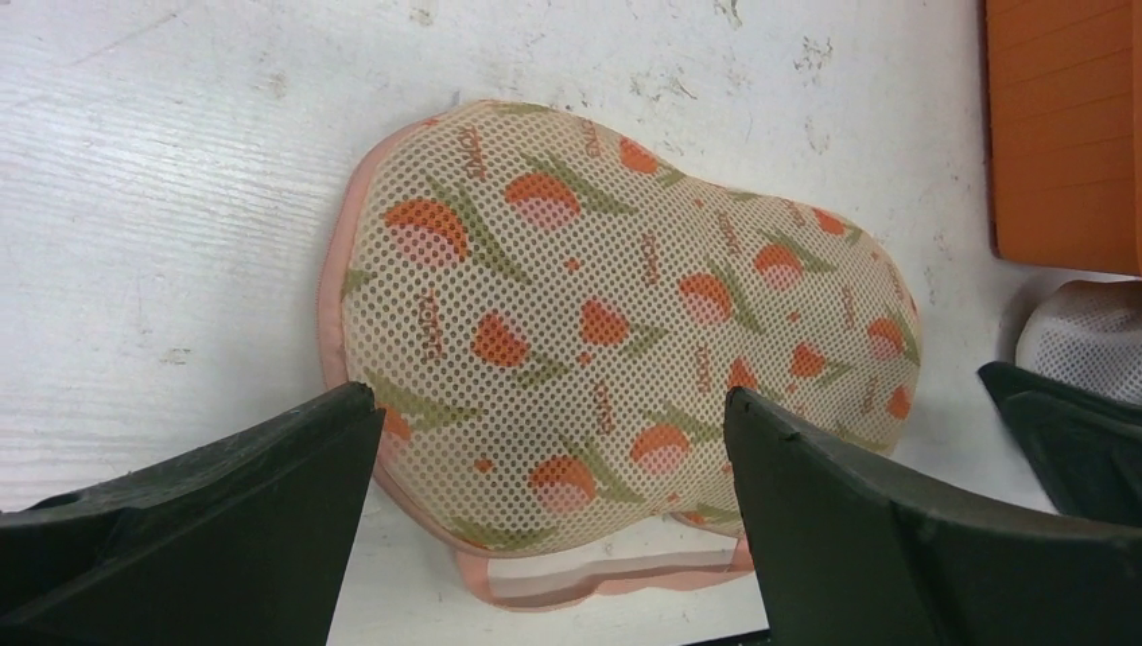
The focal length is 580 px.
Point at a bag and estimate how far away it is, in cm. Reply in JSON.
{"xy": [564, 288], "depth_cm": 22.3}
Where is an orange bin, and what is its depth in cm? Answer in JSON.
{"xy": [1064, 43], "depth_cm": 38.0}
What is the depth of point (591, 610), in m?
0.292
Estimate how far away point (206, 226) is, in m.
0.204
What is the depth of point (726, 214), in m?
0.266
